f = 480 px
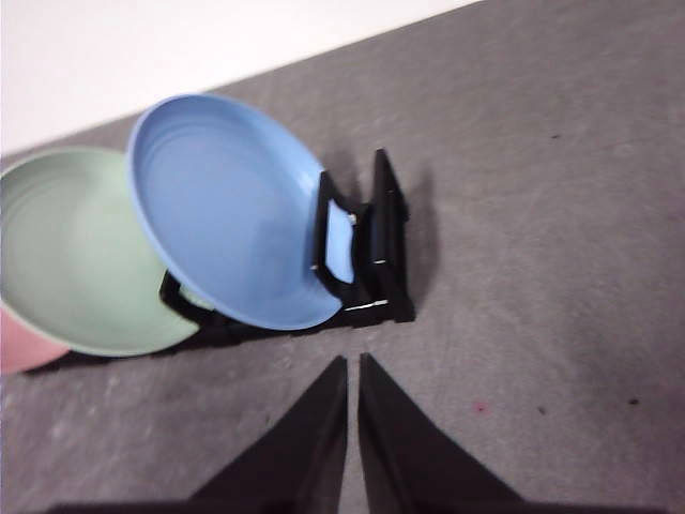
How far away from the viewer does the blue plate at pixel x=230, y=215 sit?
373mm

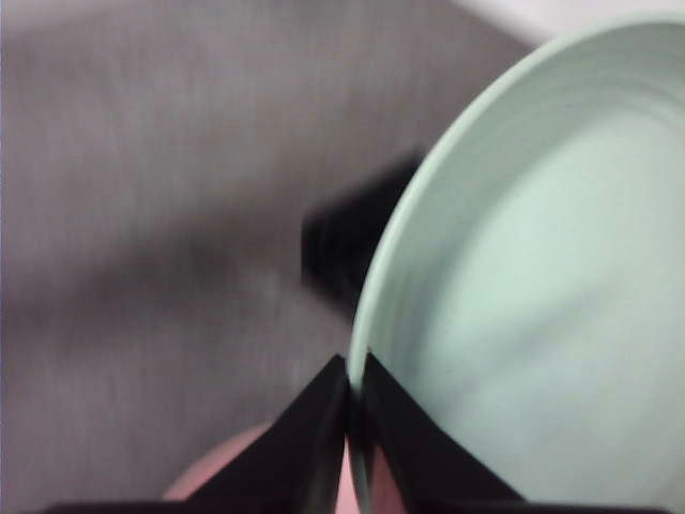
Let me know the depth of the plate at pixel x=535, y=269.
153mm

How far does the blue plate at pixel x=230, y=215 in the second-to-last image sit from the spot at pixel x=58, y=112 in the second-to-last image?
605mm

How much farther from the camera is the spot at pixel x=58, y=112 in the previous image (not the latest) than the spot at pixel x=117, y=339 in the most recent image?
431mm

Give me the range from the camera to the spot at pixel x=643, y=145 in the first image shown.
400mm

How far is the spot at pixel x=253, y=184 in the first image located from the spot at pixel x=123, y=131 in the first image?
463mm

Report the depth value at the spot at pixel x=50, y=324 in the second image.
365mm

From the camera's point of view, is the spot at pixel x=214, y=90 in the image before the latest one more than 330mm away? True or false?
true

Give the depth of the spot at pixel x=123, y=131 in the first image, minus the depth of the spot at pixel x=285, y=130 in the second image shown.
258mm

